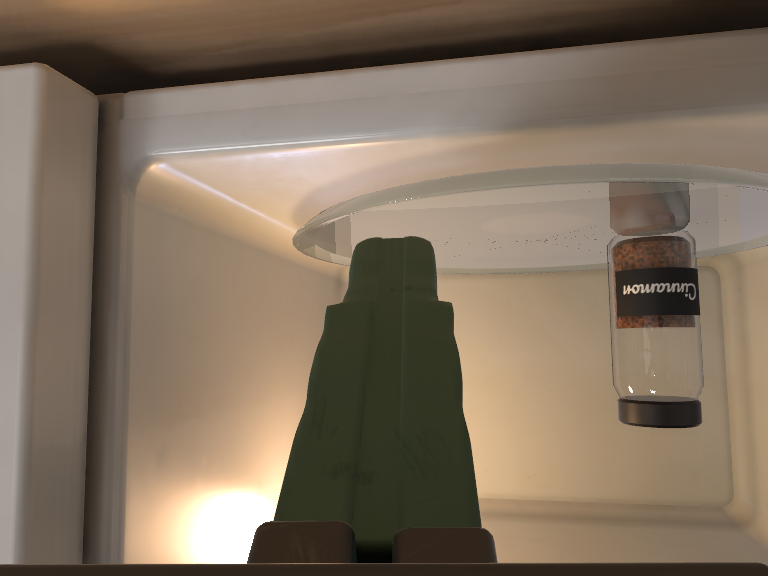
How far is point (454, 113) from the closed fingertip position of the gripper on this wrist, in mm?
64

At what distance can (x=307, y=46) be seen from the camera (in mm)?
221

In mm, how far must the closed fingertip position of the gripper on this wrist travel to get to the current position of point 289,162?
80

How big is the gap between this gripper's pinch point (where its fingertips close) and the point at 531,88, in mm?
79

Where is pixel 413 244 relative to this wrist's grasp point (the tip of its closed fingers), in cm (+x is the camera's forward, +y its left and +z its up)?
(-1.1, -0.5, 0.5)

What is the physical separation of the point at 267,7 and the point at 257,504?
0.817ft

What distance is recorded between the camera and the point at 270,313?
35.3 cm

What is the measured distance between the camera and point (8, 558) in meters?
0.184

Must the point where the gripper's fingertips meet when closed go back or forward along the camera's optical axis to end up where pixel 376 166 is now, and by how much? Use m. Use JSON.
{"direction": "forward", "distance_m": 0.063}

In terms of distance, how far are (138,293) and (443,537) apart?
7.25 inches

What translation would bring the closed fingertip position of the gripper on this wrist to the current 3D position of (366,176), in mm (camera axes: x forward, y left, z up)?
(77, 10, 39)

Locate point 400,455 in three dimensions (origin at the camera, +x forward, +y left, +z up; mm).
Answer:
(88, -2, -25)

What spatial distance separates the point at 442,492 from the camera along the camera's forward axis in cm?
8.2

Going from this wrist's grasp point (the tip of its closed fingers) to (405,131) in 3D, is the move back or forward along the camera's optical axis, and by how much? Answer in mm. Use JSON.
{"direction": "forward", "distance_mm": 36}

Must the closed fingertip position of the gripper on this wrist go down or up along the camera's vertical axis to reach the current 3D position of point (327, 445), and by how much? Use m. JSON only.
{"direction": "down", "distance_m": 0.030}

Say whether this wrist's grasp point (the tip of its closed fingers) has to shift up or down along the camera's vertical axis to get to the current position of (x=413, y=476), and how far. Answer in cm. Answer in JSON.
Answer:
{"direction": "down", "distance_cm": 3.3}

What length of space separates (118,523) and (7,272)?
0.311 ft

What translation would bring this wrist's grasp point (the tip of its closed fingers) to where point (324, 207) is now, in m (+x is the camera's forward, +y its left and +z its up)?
(0.130, 0.033, 0.033)

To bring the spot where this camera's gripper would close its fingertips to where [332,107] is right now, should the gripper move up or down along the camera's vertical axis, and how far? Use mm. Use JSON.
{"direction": "up", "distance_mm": 56}

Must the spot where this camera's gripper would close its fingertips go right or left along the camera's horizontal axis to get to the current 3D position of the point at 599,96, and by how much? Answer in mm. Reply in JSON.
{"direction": "right", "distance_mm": 66}
